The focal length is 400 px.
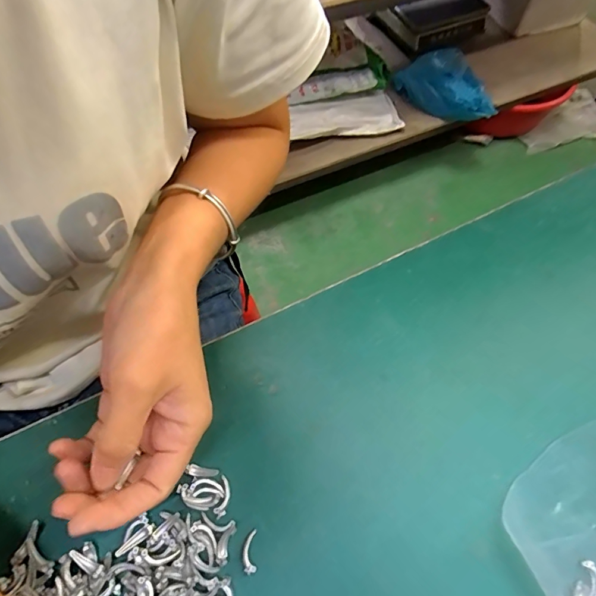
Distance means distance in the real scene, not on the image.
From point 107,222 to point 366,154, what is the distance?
1.038 metres

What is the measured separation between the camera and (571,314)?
0.305 meters

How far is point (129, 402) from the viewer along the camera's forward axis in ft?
0.597

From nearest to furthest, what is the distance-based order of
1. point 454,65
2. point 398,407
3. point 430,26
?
point 398,407 < point 454,65 < point 430,26

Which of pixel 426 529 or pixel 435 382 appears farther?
pixel 435 382

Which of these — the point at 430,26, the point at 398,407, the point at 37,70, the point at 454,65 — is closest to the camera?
the point at 37,70

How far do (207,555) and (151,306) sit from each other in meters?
0.136

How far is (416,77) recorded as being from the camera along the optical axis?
3.695ft

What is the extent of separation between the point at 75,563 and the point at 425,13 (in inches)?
60.28

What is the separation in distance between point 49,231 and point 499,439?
0.282 metres

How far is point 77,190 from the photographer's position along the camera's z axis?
0.641ft

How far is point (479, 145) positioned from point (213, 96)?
4.382ft

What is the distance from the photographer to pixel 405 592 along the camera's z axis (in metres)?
0.215

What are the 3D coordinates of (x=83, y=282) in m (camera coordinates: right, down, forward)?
(-0.136, -0.010, 0.256)

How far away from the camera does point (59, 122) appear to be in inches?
6.94

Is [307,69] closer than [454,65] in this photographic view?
Yes

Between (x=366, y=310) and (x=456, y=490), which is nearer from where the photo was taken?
(x=456, y=490)

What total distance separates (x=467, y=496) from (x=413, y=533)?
0.038 metres

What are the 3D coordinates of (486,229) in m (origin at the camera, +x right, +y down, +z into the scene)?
(0.152, -0.055, 0.325)

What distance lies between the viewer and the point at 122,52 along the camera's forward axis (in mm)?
179

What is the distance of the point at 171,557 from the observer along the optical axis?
21.1cm

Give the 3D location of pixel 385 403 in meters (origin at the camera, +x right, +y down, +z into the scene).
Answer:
(0.058, 0.070, 0.267)

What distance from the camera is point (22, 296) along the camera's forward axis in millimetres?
220
